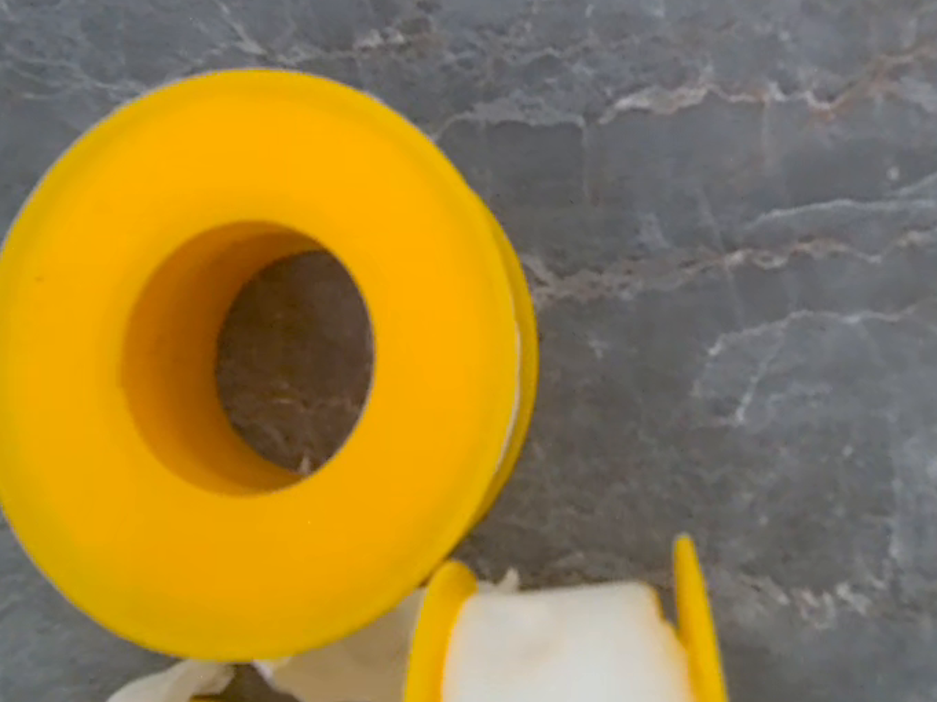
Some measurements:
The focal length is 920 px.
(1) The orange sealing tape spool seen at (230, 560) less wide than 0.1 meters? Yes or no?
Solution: yes
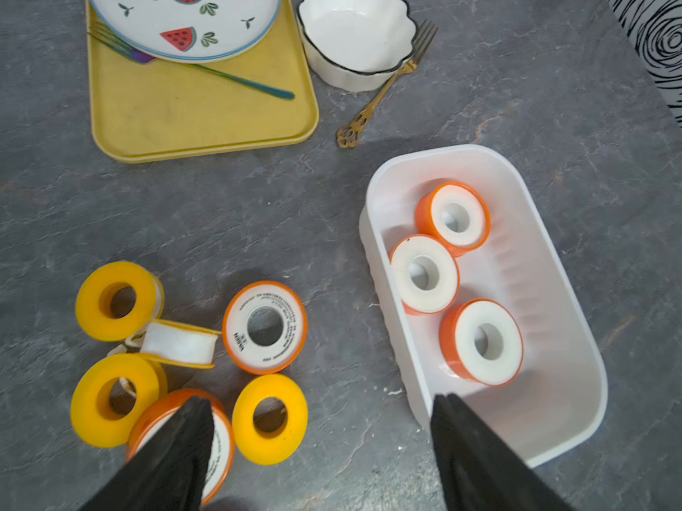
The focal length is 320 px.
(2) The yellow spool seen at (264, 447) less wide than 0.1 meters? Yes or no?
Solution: yes
